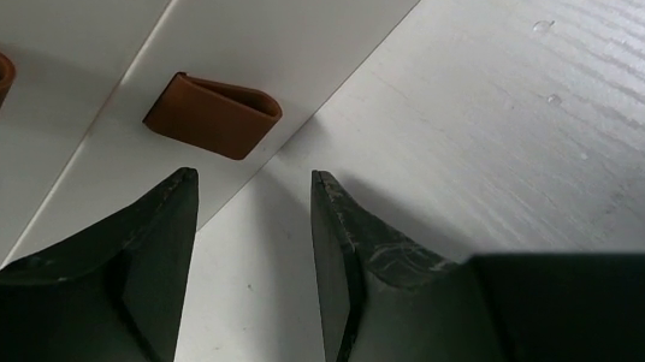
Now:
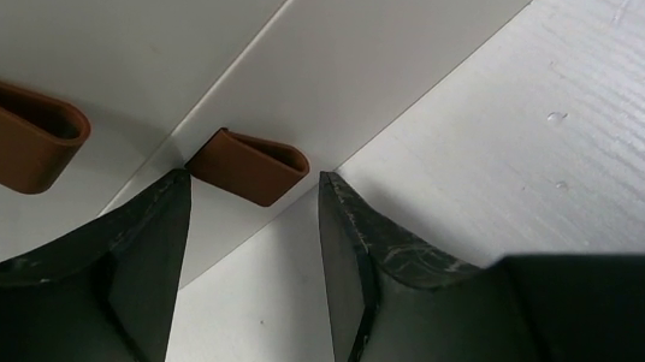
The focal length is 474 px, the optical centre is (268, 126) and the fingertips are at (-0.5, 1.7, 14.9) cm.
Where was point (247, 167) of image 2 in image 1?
[214, 114]
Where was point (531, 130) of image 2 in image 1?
[516, 44]
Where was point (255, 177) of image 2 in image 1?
[224, 127]
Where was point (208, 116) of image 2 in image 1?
[160, 58]
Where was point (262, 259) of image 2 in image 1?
[247, 216]
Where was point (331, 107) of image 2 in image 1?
[299, 42]
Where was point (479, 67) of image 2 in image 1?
out of view
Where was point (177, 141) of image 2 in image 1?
[129, 90]
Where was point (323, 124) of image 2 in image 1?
[291, 63]
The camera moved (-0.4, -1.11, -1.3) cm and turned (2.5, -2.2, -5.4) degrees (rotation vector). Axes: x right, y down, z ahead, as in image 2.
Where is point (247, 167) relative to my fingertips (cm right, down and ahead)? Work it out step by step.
Match in image 1: (214, 114)
Lens distortion: small
Without the rotation = (214, 114) rotated by (-2.5, 2.2, 5.4) degrees = (233, 131)
Parallax in y = 131 - 167 = -36 px
Pixels from centre = 131 - 126 = 5 px
Depth = (focal length * move down - pixels from centre * move ahead) / parallax = (474 * (-1.11) - 5 * (-1.3)) / (-36) = (-526.14 - (-6.5)) / (-36) = -519.64 / (-36) = 14.4 cm
Right of the camera = (x - centre x) * depth / focal length = (247 - 268) * 14.4 / 474 = -0.6 cm
Down from the camera = (y - centre y) * depth / focal length = (167 - 126) * 14.4 / 474 = 1.2 cm
Offset = (right, down, depth) - fingertips = (-0.6, 1.2, 14.4) - (-0.5, 1.7, 14.9) = (-0.1, -0.5, -0.5) cm
Between the fingers? yes
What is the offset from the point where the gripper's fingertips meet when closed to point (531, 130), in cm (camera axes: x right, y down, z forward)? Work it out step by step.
Match in image 1: (516, 44)
Lens distortion: small
Without the rotation = (516, 44) rotated by (-2.5, 2.2, 5.4) degrees = (544, 88)
Parallax in y = 88 - 130 = -42 px
Pixels from centre = 88 - 126 = -38 px
Depth = (focal length * move down - pixels from centre * move ahead) / parallax = (474 * (-1.11) - (-38) * (-1.3)) / (-42) = (-526.14 - 49.4) / (-42) = -575.54 / (-42) = 13.7 cm
Right of the camera = (x - centre x) * depth / focal length = (531 - 268) * 13.7 / 474 = 7.6 cm
Down from the camera = (y - centre y) * depth / focal length = (130 - 126) * 13.7 / 474 = 0.1 cm
Offset = (right, down, depth) - fingertips = (7.6, 0.1, 13.7) - (-0.5, 1.7, 14.9) = (8.1, -1.6, -1.2) cm
Between the fingers? no
